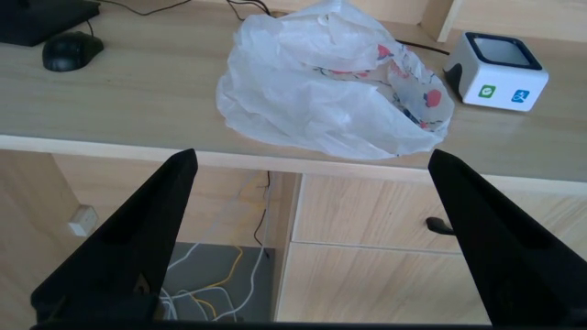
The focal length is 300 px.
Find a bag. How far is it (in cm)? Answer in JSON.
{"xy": [326, 90], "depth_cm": 24.0}
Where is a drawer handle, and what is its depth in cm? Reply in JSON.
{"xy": [437, 225], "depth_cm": 38.0}
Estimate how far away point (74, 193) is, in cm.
106.6
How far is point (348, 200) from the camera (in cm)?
36.5
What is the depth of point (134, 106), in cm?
35.9
